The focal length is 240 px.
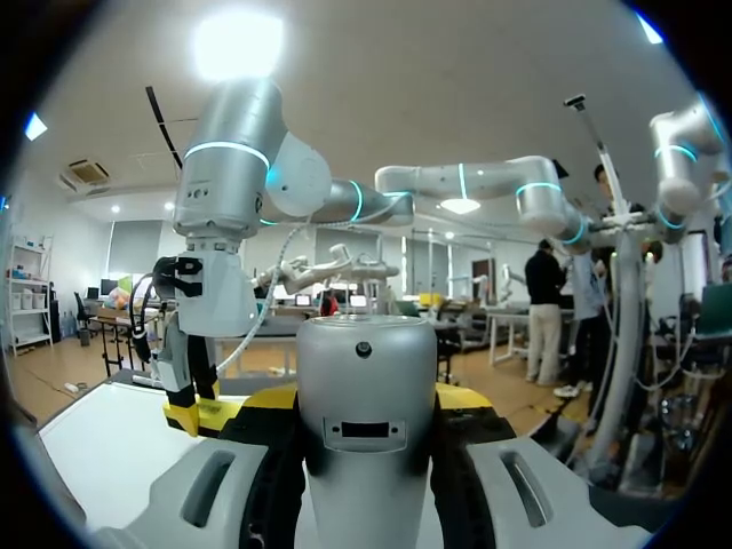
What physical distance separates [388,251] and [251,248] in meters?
2.98

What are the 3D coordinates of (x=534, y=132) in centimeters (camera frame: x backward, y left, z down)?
(-172.4, -169.6, -157.5)

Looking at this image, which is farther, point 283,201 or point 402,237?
point 402,237

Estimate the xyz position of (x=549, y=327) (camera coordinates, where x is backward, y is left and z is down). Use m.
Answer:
(-2.043, -1.890, 0.473)

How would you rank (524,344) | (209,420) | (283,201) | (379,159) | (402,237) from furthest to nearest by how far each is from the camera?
(402,237), (524,344), (379,159), (283,201), (209,420)

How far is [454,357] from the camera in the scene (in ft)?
11.71

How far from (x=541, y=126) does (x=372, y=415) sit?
110.81 inches

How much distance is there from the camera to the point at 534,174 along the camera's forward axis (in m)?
0.43

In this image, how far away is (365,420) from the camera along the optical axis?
0.222 ft

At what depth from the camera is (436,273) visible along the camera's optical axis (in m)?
5.28

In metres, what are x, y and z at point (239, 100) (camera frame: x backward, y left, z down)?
(-0.166, 0.135, -0.187)

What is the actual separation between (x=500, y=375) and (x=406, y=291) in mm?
3046

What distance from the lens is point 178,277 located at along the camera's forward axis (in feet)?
0.52

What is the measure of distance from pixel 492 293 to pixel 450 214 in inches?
95.39

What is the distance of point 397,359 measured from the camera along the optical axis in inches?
2.81

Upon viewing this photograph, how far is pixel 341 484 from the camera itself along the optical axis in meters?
0.07

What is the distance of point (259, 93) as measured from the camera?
0.582 feet

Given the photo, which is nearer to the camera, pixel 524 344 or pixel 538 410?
pixel 538 410

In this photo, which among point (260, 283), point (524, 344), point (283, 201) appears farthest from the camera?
point (524, 344)

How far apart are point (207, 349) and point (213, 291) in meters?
0.11

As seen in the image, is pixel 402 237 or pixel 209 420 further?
pixel 402 237

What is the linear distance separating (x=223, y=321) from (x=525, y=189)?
2.051 feet

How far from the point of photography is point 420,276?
202.44 inches
